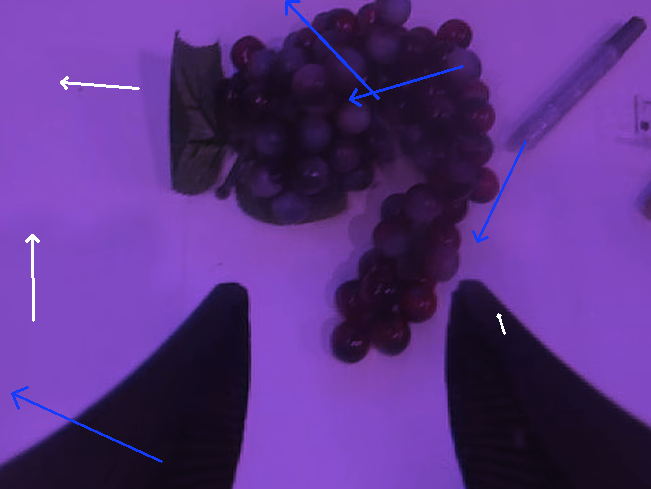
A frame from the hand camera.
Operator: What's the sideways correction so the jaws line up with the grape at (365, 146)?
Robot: 0.010m right.
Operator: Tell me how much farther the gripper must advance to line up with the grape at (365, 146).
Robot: 0.204m.
